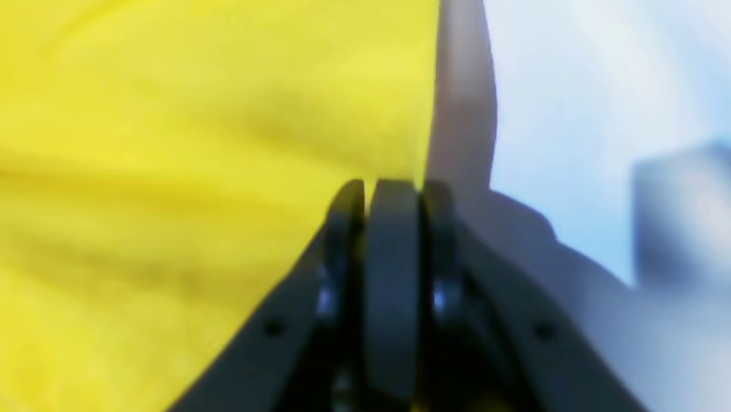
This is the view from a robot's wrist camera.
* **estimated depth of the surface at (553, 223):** 0.13m
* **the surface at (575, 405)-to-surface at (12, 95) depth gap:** 0.09m
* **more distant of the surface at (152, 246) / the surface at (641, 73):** the surface at (152, 246)
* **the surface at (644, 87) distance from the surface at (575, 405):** 0.07m
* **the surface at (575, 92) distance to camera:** 0.12m
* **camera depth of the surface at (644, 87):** 0.12m
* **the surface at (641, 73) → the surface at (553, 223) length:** 0.03m
